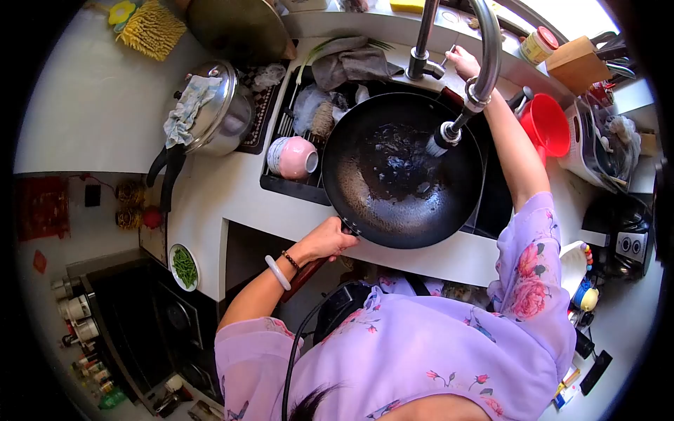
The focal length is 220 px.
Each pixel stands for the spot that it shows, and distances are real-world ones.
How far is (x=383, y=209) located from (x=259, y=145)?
1.257ft

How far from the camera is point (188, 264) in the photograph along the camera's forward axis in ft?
2.043

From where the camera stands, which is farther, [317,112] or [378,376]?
[317,112]

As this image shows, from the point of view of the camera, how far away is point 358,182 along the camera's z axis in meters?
0.522

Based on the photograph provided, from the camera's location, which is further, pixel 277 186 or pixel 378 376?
pixel 277 186

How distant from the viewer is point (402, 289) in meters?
0.526

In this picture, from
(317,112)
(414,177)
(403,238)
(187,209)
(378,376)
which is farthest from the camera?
(187,209)

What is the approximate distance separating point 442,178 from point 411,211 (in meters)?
0.112

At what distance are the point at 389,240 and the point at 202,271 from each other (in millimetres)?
644

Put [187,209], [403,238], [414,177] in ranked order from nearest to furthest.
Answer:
[403,238] < [414,177] < [187,209]

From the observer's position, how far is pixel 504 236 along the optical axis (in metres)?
0.239

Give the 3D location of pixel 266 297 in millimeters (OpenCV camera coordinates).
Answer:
(-125, 141, 323)

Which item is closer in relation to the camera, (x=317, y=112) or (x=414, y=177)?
(x=414, y=177)

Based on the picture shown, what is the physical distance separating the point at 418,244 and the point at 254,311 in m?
0.340

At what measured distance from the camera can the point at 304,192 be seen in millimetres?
548

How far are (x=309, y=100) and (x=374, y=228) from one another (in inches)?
16.24

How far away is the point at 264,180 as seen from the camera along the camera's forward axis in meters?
0.567

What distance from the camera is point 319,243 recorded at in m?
0.376

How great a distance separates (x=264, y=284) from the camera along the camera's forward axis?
12.85 inches

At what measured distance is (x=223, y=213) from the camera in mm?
619

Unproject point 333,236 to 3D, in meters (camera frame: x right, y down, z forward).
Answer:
(-0.015, 0.042, 0.390)

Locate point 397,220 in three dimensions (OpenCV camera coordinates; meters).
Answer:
(0.130, 0.019, 0.496)

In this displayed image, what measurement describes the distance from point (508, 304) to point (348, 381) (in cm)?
21.1
